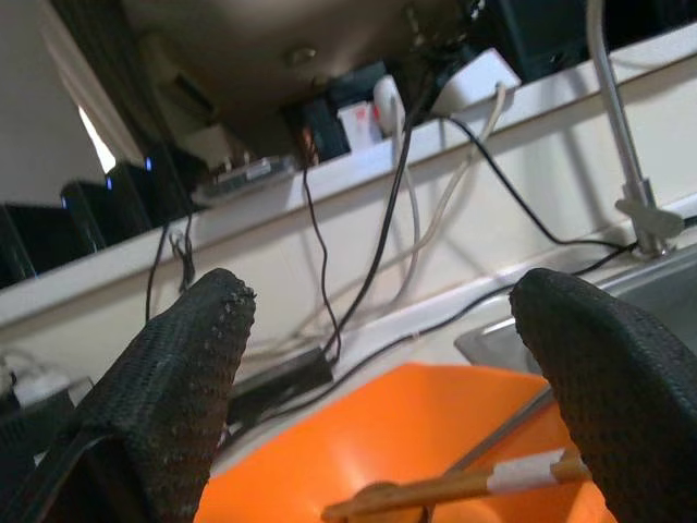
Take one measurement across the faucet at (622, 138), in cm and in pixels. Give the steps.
True size: about 25.5 cm
Endpoints: (587, 39), (663, 254)
Size in the image = sqrt((663 - 587)^2 + (254 - 39)^2) = 228 px
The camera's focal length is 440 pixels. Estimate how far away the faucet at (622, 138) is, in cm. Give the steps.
Distance = focal length * true size / size in the image = 440 * 25.5 / 228 = 49.2 cm
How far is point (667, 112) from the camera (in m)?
0.555
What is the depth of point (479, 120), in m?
0.520
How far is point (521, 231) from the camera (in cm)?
56.7
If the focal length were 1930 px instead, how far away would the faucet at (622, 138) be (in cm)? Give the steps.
Distance = focal length * true size / size in the image = 1930 * 25.5 / 228 = 215.9 cm
